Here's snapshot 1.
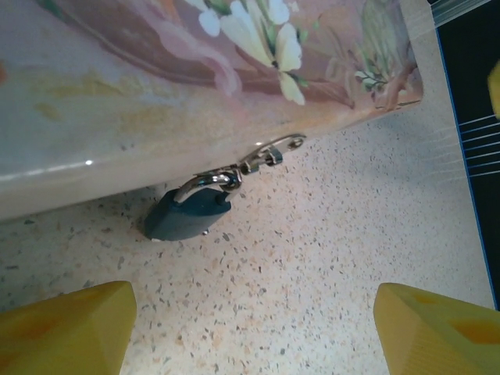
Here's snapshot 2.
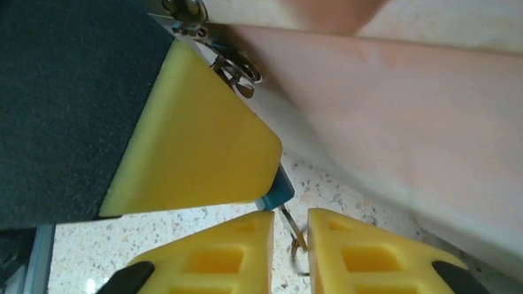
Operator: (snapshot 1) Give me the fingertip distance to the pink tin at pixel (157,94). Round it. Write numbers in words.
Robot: Seven centimetres
